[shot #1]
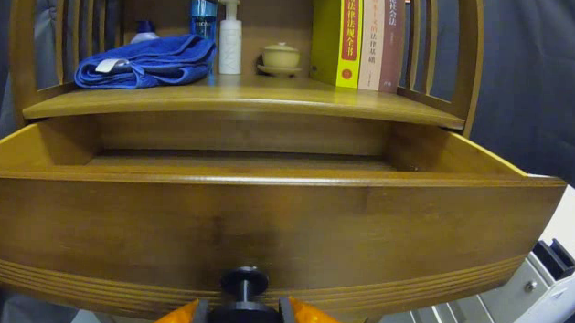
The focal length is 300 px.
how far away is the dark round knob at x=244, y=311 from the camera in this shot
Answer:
113 mm.
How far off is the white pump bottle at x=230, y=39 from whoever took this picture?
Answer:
539 mm.
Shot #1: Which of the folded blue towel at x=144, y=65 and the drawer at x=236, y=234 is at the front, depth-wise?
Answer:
The drawer.
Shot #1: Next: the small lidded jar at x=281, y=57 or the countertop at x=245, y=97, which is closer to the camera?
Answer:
The countertop.
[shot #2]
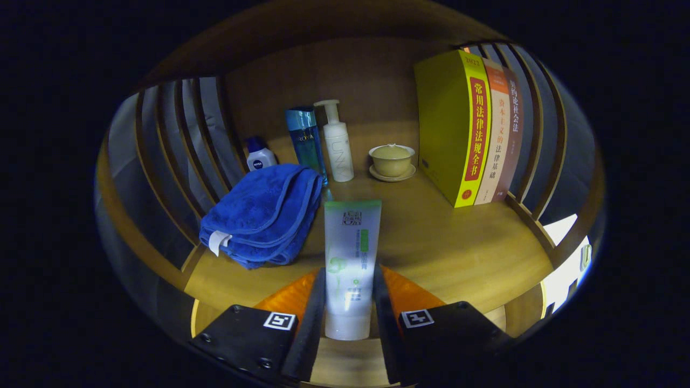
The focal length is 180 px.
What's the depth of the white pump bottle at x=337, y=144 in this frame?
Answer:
307 mm.
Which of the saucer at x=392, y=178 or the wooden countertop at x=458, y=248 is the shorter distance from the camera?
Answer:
The wooden countertop.
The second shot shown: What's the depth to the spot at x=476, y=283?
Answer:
136 mm.
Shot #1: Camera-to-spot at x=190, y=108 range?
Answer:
284 mm.
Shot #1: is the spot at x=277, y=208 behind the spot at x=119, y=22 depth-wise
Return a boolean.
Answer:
False
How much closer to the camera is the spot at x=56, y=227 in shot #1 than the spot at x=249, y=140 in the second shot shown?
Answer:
186 mm.
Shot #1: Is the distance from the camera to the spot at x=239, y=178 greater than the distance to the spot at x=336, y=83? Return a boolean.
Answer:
False
